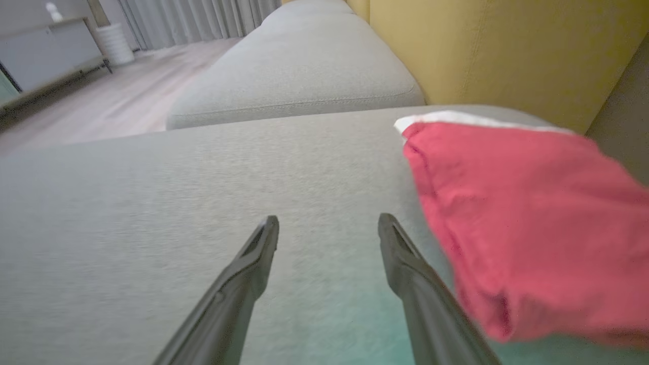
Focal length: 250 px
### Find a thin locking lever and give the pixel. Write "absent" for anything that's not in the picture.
absent

